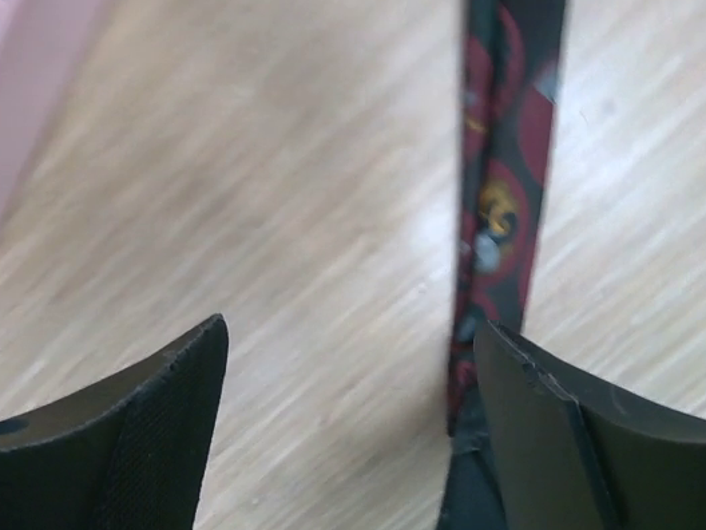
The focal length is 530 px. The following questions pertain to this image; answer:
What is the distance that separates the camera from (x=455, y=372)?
29.8 centimetres

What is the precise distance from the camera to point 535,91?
0.258m

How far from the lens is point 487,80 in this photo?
25.6 cm

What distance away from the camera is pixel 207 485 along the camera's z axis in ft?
1.039

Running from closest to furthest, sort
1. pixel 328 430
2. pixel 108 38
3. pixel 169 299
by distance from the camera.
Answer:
pixel 108 38 < pixel 169 299 < pixel 328 430

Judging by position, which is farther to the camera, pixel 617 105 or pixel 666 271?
pixel 666 271

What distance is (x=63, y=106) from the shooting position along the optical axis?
0.851ft

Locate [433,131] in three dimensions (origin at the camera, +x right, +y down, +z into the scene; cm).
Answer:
(4.2, -6.8, 26.7)

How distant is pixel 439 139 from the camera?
0.881ft

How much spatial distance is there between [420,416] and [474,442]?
0.045 metres

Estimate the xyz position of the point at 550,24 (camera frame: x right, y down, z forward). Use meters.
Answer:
(0.096, -0.117, 0.250)

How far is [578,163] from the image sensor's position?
10.76 inches

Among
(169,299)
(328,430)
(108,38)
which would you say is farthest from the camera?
(328,430)

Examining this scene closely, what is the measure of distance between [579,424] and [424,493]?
0.883 feet

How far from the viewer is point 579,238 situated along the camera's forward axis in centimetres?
28.3

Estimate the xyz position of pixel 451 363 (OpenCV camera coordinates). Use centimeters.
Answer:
(5.6, 5.6, 29.7)

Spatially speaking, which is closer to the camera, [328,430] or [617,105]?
[617,105]

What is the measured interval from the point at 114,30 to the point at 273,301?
15.5cm

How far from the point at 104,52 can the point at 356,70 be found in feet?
0.402

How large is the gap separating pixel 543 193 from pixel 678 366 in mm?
138

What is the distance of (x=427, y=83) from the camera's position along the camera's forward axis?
0.261 metres

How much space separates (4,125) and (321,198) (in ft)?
0.462

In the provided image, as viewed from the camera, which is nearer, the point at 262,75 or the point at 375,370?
the point at 262,75
